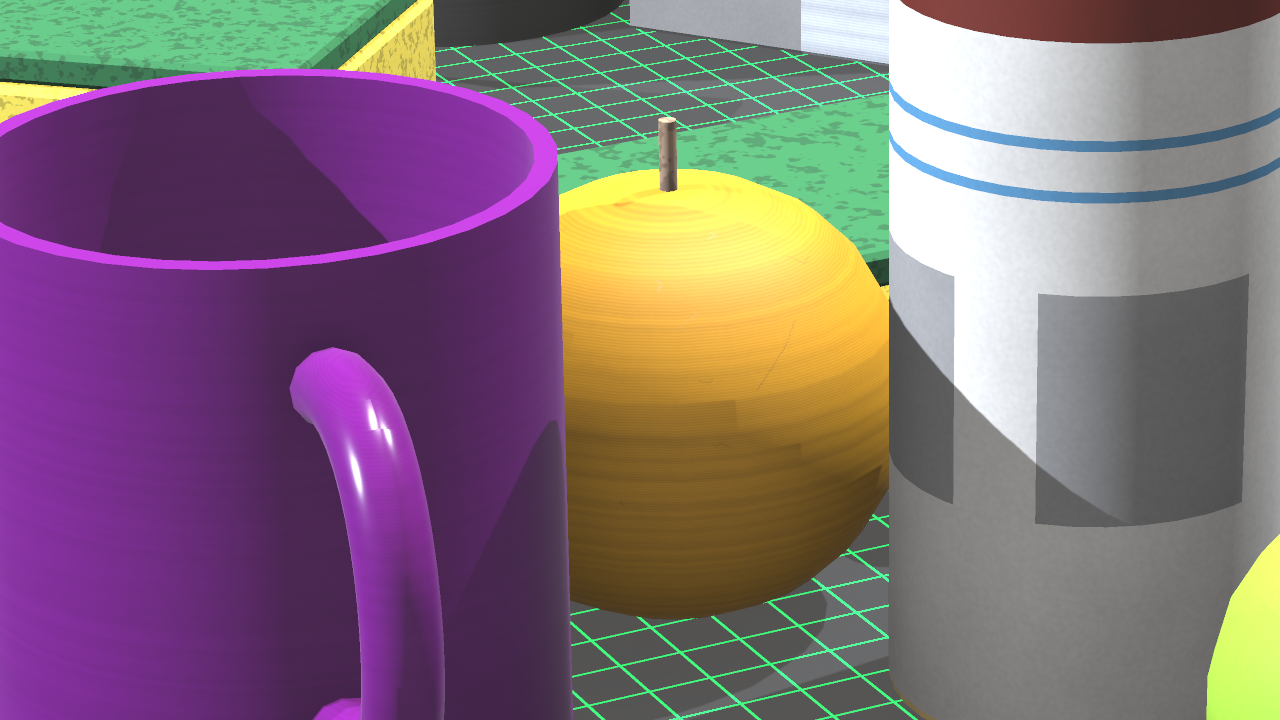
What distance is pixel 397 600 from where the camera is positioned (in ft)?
1.732

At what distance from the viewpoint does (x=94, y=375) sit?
557 mm

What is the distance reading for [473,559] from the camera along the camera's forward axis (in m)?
0.574

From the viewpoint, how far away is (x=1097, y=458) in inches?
22.96

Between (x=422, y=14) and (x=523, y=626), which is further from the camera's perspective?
(x=422, y=14)

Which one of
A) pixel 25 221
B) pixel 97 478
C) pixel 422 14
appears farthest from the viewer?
pixel 422 14

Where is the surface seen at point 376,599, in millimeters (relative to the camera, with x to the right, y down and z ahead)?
(-31, 28, 529)

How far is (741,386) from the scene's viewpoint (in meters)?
0.617

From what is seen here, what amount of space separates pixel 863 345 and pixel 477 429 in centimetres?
8.0

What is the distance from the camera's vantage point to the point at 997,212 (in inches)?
22.64

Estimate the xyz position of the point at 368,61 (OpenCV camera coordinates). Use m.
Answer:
(-0.048, -0.053, 0.810)

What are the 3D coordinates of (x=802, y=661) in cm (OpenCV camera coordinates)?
(2.3, 4.2, 63.7)

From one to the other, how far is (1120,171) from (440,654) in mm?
107

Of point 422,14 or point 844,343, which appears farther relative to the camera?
point 422,14

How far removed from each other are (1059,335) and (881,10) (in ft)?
1.022

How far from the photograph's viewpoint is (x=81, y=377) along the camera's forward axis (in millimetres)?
558

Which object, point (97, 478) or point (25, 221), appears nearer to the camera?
point (97, 478)

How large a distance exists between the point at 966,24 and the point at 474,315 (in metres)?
0.071

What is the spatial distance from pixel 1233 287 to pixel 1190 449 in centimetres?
2.2

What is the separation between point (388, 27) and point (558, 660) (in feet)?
0.814

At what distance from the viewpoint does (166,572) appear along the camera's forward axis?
0.564 meters

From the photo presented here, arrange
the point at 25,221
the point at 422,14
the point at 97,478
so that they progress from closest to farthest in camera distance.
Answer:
the point at 97,478
the point at 25,221
the point at 422,14

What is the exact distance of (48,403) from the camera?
563mm
